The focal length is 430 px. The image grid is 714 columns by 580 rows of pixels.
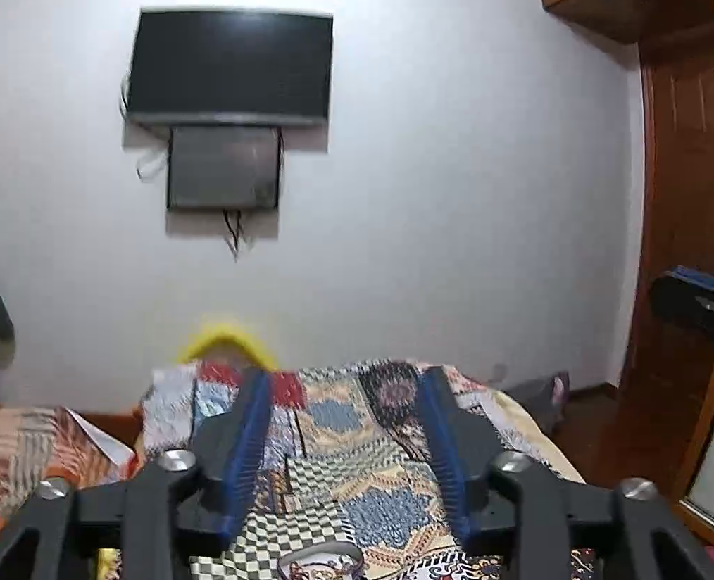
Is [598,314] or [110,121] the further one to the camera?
[598,314]

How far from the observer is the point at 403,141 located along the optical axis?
161.0 cm

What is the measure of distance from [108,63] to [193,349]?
113.2 centimetres

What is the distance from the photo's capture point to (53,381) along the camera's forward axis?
4.608ft

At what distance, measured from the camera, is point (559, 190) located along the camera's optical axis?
1857mm

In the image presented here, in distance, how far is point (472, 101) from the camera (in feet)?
5.425

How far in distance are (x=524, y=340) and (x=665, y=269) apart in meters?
0.862

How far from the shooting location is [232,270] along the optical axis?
153.6 cm

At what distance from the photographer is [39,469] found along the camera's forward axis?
73.7 centimetres

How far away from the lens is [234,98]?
52.88 inches

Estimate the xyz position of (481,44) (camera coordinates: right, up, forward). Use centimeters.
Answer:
(55.3, 106.1, 161.4)

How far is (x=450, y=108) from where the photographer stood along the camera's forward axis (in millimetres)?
1633

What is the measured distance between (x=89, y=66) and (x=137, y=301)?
0.917 m

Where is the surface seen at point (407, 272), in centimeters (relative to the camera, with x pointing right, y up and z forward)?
(20.1, 6.9, 172.2)

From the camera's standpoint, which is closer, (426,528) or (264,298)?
(426,528)

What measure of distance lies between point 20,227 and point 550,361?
8.078 feet

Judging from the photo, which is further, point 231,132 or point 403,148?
point 403,148

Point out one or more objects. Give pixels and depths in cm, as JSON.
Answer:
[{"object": "TV", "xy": [230, 70], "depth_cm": 132.0}, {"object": "patchwork bedspread", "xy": [403, 521], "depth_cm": 53.0}]
